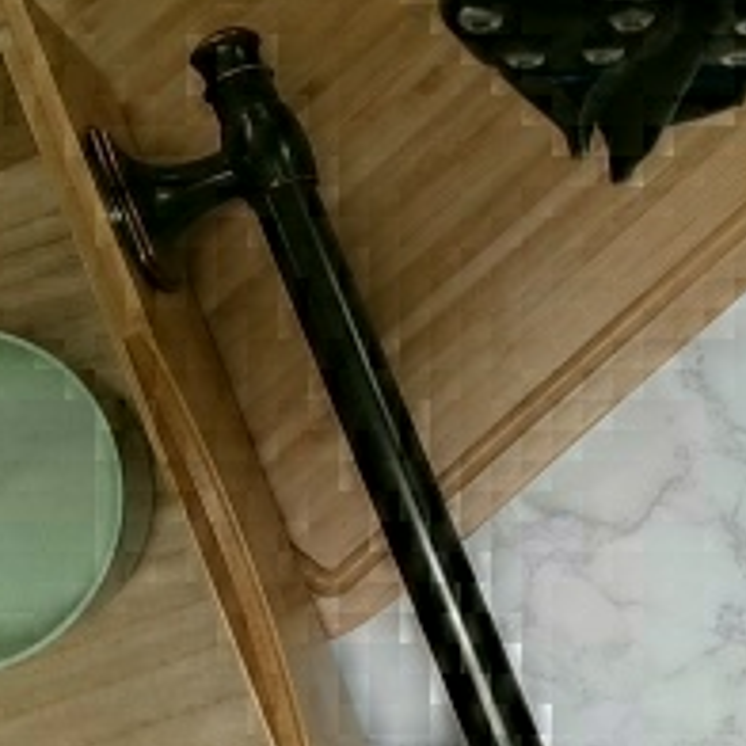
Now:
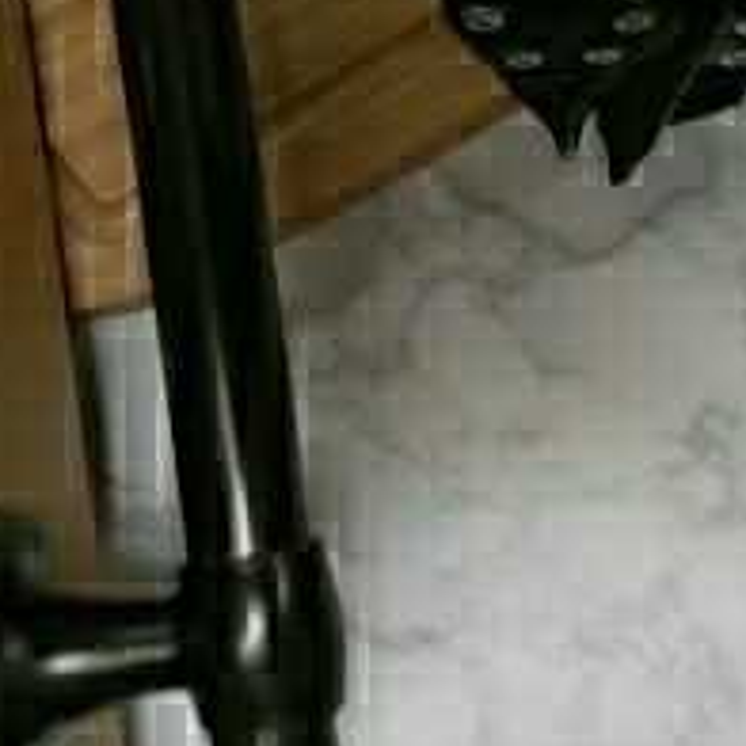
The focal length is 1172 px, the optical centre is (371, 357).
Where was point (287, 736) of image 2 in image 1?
out of view
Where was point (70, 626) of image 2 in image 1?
out of view
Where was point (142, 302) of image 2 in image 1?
[363, 622]
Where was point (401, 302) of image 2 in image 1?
[520, 582]
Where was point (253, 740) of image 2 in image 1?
out of view
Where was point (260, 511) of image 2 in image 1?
out of view
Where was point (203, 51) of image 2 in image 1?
[427, 512]
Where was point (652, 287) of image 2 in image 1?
[671, 540]
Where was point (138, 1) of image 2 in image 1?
[387, 494]
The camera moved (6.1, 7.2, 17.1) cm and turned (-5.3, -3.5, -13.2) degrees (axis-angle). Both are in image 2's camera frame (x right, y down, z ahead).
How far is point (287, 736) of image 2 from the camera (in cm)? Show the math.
In image 1: out of view, so can't triangulate
Depth ≈ 18.8 cm
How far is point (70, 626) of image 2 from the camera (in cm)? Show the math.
In image 1: out of view, so can't triangulate
Depth ≈ 19.0 cm
